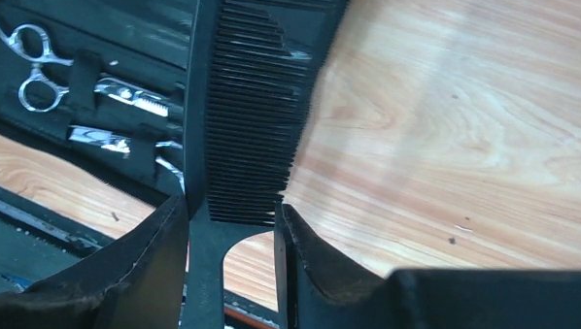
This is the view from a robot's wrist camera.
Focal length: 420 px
How far does the surface at <33, 163> lie from the point of view of this shot?
A) 6.9 in
B) 4.1 in
C) 11.7 in
C
which one closer to camera, the surface at <1, 57> or the surface at <60, 257>?
A) the surface at <60, 257>
B) the surface at <1, 57>
B
Using depth, how far is the surface at <516, 177> from the surface at <49, 68>?
A) 4.0 in
B) 10.9 in
C) 6.6 in
B
20 in — is the surface at <364, 30> closer than that to the camera?
A) Yes
B) No
A
What is the depth value of the surface at <49, 68>?
A) 20.0 in
B) 9.7 in
C) 4.7 in
B
Which is farther from the spot the photo was taken from, the surface at <516, 177> or the surface at <83, 228>?
A) the surface at <83, 228>
B) the surface at <516, 177>
A
